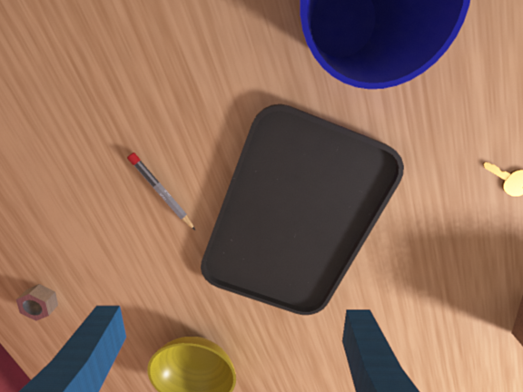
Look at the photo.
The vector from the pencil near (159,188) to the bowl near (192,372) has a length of 239 mm.
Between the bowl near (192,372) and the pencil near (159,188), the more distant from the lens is the bowl.
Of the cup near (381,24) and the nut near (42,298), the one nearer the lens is the cup.
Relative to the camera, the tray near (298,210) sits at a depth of 304 mm.
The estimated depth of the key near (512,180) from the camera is 285 mm.
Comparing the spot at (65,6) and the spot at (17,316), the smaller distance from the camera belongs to the spot at (65,6).
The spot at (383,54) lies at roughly 207 mm from the camera.
